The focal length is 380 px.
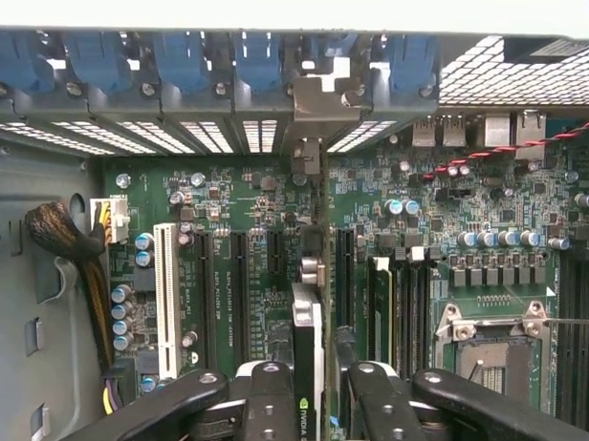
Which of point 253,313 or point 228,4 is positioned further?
point 253,313

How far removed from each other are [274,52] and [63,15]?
4.8cm

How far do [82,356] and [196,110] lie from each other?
0.160 meters

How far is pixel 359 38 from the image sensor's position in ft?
0.342

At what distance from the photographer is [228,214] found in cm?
22.0

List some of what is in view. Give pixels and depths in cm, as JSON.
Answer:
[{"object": "silver end bracket", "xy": [316, 94], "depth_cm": 11.2}, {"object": "gpu", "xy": [307, 337], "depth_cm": 14.9}, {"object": "green motherboard", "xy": [239, 207], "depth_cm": 22.1}]

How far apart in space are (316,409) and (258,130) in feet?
0.373

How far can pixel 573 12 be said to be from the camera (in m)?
0.075

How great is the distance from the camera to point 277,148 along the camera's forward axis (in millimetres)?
194

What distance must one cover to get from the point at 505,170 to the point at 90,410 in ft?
0.915

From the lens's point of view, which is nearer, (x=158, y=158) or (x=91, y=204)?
(x=91, y=204)

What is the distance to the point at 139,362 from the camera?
0.714ft

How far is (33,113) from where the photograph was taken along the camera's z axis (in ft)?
0.354

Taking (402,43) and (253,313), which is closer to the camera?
(402,43)

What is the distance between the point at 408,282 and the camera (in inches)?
8.93

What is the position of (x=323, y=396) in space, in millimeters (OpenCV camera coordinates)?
(12, 73, 154)

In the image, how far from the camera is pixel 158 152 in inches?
7.74

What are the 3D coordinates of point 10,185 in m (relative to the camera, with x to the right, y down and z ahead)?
(-0.111, -0.014, 0.146)
